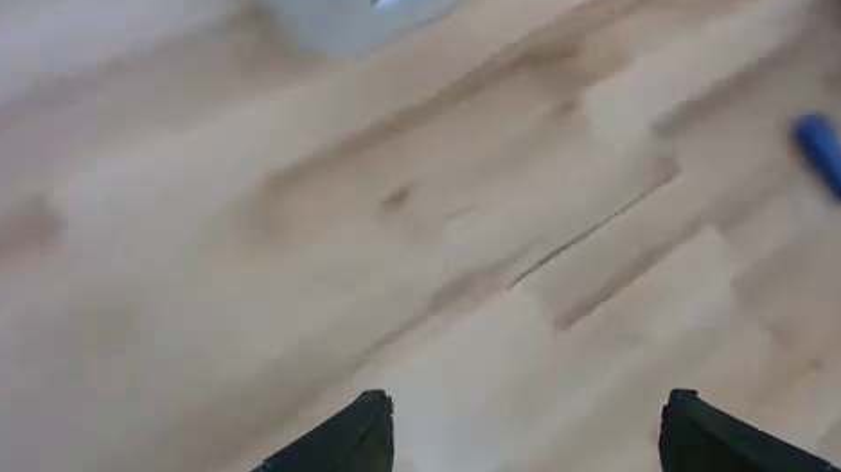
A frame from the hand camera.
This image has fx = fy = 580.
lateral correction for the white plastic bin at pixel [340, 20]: left
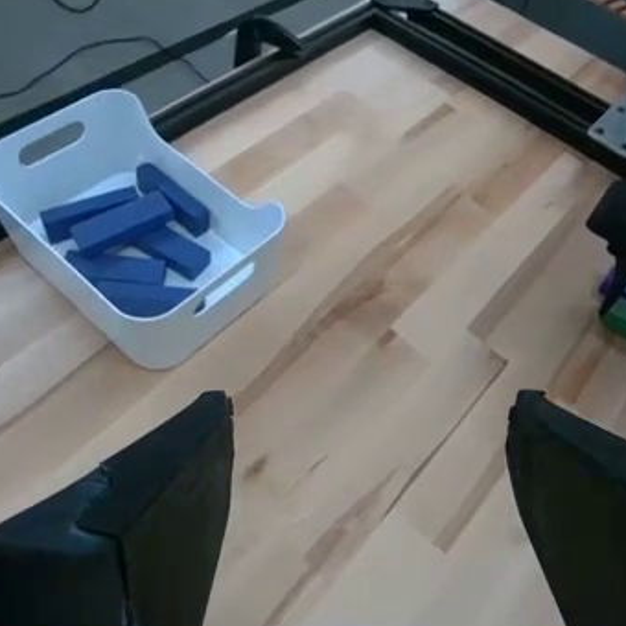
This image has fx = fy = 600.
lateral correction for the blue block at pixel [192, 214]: left
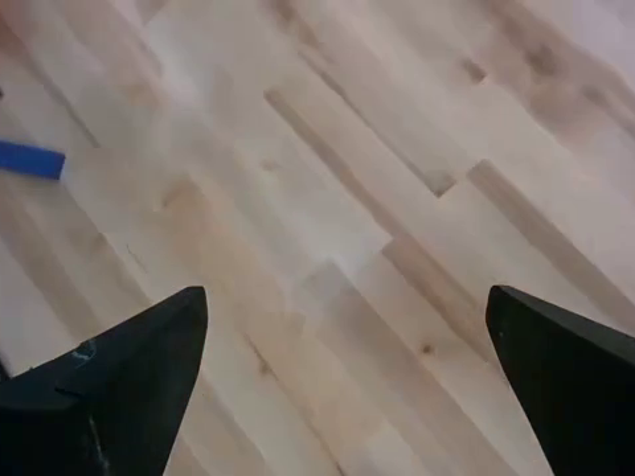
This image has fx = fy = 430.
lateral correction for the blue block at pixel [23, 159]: left
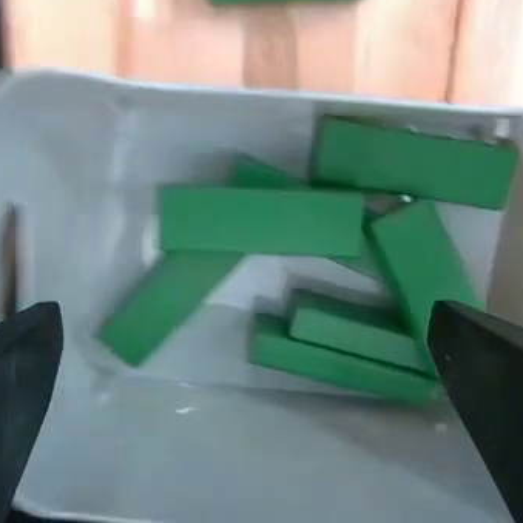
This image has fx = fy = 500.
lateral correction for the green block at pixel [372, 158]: right
